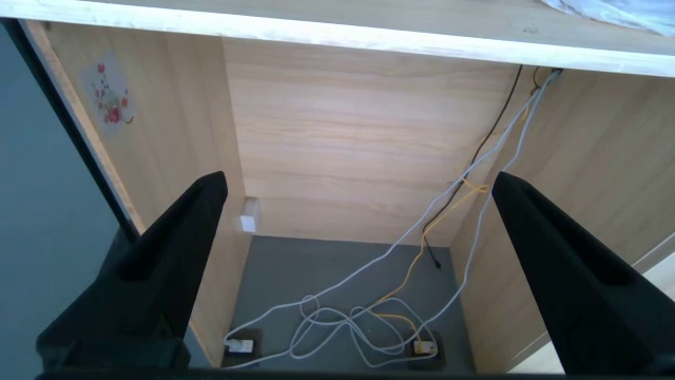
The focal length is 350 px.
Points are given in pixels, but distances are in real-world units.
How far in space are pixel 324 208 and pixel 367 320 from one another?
38.3 cm

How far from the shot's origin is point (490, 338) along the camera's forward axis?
102.2cm

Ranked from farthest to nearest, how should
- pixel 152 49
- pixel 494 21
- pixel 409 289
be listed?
pixel 409 289, pixel 152 49, pixel 494 21

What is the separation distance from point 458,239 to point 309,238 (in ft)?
1.719

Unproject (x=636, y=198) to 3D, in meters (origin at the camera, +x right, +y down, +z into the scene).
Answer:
(0.485, -0.008, 0.599)

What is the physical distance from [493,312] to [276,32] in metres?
0.985

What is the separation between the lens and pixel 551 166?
80.4 cm

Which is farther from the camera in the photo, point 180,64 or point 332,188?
point 332,188

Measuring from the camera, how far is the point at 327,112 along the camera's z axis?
0.928m

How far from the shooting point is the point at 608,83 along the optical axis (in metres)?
0.670

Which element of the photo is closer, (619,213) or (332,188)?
(619,213)

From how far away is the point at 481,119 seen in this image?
0.943 meters

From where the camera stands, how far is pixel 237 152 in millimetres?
1014

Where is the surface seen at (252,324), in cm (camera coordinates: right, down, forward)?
(-27.5, 37.7, 111.3)

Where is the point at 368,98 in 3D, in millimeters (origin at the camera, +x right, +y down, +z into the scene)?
(69, -260, 900)

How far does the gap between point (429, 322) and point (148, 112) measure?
1.009m

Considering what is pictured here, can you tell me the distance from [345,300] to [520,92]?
0.787m

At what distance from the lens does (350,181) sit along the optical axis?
1.104 m

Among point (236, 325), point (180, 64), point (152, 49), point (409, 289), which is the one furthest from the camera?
point (409, 289)

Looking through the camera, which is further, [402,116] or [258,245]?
[258,245]

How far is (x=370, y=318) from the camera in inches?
45.40

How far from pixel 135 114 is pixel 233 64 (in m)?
0.446

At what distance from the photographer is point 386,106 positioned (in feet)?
3.005
